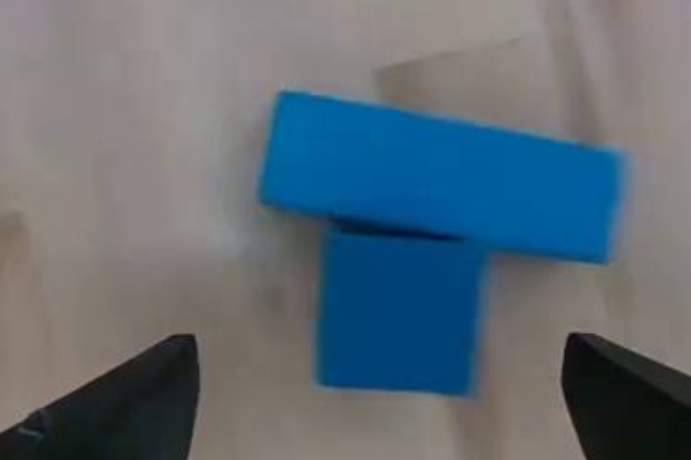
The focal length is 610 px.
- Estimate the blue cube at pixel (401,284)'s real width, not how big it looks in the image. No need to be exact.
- about 1in
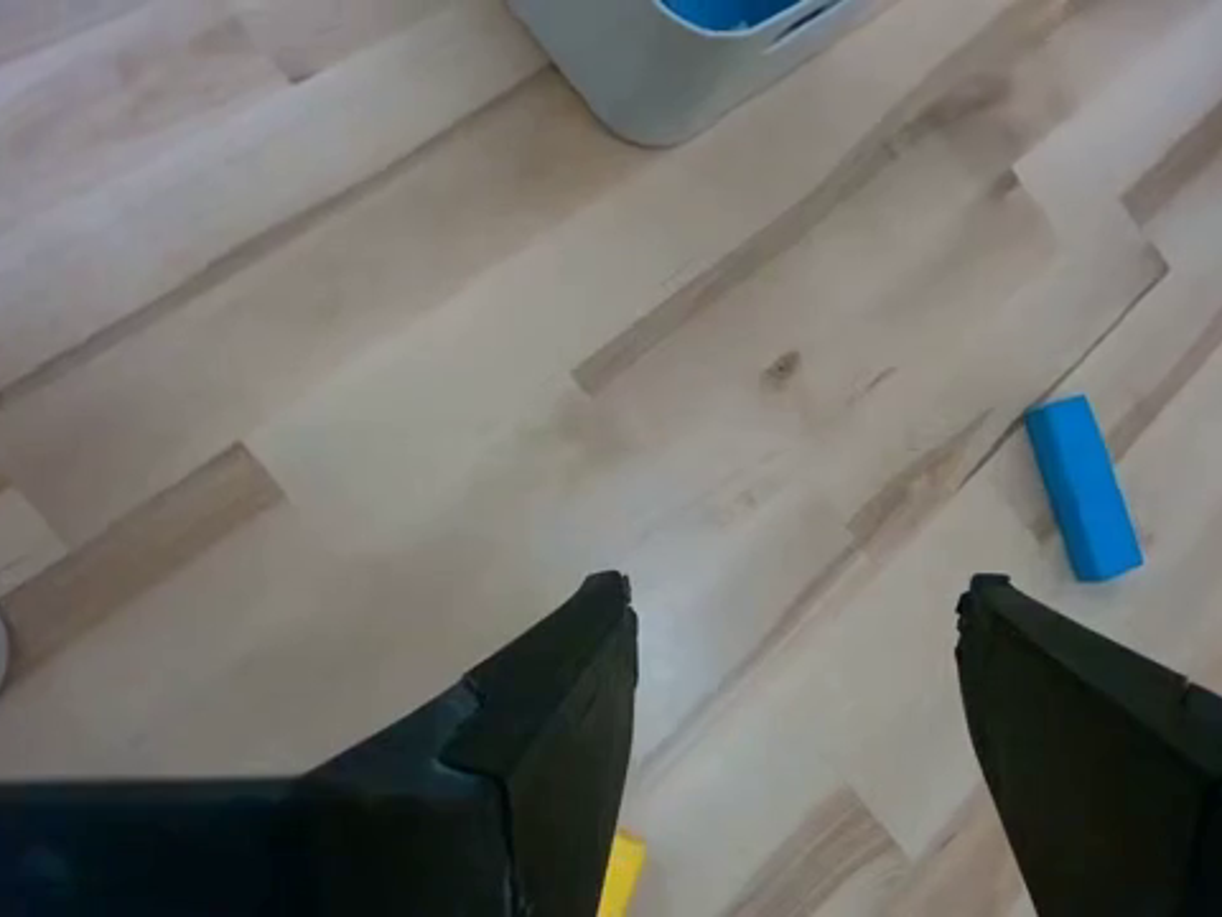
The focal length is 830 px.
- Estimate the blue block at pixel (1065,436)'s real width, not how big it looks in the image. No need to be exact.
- about 1in
